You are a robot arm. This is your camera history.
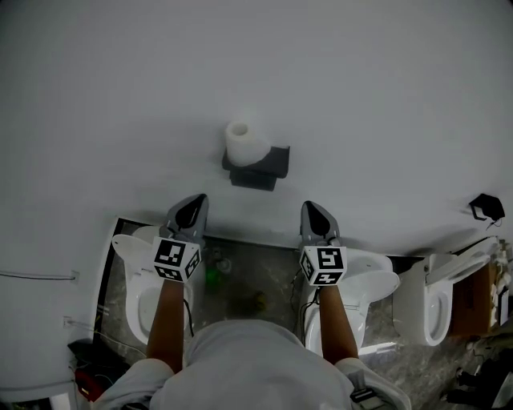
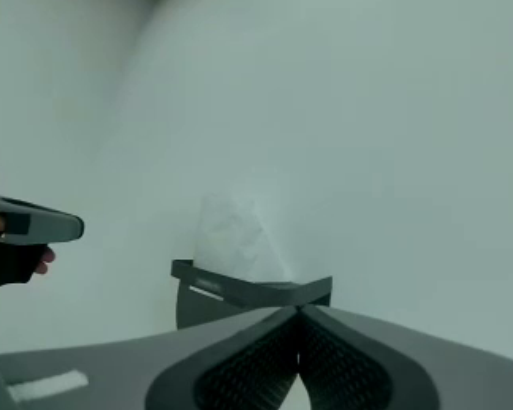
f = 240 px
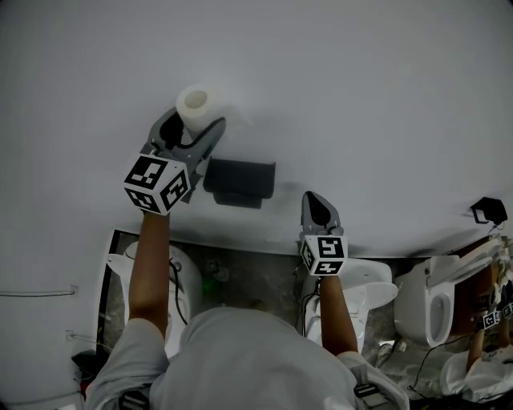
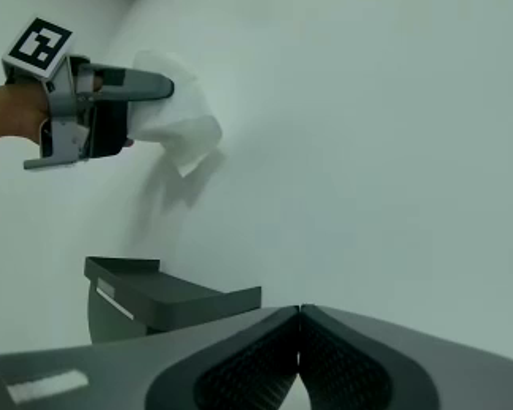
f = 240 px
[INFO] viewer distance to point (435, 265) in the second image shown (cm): 22.7
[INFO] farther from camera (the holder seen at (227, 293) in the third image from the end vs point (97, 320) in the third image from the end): point (97, 320) in the third image from the end
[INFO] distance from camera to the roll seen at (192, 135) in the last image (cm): 28.7
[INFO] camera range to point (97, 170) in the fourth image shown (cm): 64.9
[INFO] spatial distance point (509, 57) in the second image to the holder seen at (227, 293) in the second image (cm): 48.6
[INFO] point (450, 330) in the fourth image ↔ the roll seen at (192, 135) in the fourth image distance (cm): 33.1
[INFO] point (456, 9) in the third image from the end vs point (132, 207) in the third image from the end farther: point (132, 207) in the third image from the end
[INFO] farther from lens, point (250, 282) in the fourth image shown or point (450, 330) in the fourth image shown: point (250, 282) in the fourth image shown
